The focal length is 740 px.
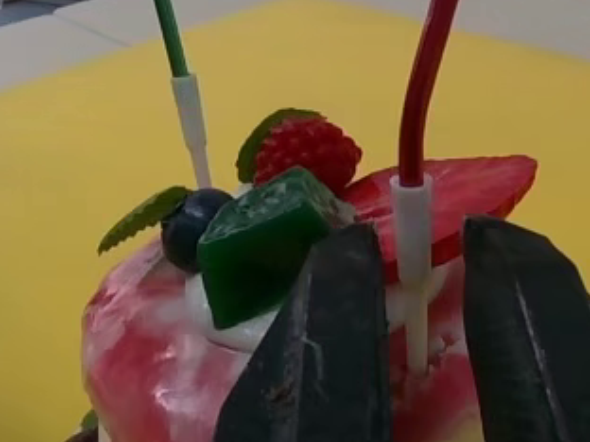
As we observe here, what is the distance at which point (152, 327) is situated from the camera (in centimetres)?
12.9

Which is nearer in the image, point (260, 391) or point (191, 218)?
point (260, 391)

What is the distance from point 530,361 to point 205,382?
0.200 ft

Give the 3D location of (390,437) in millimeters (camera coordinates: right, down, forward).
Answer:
(8, 18, 64)

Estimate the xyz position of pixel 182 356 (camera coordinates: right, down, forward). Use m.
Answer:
(-0.018, 0.021, 0.122)

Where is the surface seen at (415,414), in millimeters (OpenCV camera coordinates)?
(18, 28, 109)

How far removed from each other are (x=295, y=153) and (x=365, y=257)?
0.055 meters

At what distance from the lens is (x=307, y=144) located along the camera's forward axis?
0.137m

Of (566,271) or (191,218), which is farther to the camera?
(191,218)

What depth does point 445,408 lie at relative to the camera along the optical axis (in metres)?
0.111

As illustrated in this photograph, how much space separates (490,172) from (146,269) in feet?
0.218

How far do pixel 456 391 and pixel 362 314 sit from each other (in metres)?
0.044

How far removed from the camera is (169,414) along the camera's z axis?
117mm

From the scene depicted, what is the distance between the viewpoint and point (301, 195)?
0.118 meters

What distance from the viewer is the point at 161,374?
122 mm

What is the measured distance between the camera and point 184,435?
4.50 inches

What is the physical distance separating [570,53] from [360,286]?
39.5 centimetres

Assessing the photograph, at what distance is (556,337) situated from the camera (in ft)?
0.229

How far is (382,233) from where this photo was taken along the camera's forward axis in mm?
112
